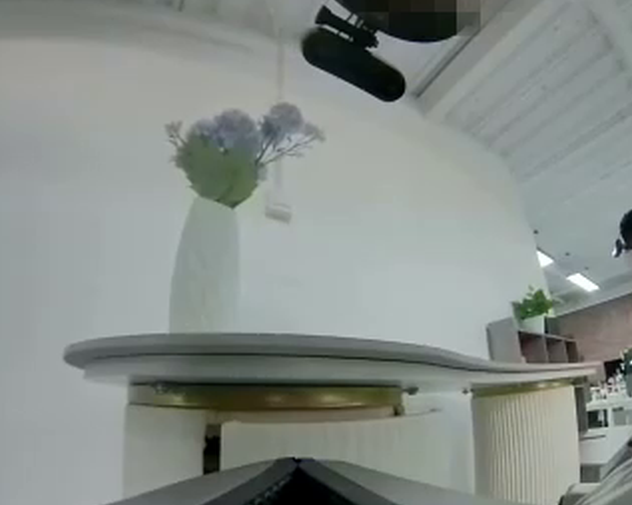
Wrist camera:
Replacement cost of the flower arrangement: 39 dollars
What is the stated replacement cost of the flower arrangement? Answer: 39 dollars
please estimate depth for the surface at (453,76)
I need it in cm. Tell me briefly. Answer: That's 173.4 cm.
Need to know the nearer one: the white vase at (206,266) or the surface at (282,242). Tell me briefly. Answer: The nearer one is the white vase at (206,266).
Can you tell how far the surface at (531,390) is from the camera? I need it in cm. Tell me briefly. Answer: The surface at (531,390) sits about 58.3 cm away.
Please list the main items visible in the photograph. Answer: Table, vase with flowers, potted plant, shelf, ceiling lights
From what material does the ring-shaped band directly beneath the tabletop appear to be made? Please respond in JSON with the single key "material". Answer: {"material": "metal"}
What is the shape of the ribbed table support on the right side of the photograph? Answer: Cylindrical
